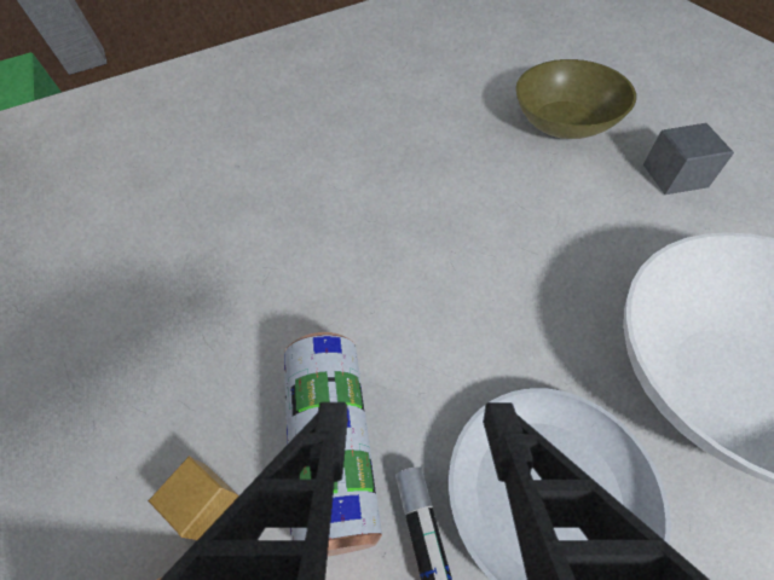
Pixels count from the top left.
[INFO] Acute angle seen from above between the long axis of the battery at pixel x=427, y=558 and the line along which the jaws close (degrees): 76°
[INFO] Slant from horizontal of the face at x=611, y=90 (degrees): 58°
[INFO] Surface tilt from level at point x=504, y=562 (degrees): 27°
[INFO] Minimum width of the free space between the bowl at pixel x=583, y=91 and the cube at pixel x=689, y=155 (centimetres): 3.7 centimeters
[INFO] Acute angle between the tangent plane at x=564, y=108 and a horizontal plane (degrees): 1°
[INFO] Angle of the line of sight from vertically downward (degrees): 34°
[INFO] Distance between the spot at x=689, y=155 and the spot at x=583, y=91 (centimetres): 16.0 centimeters
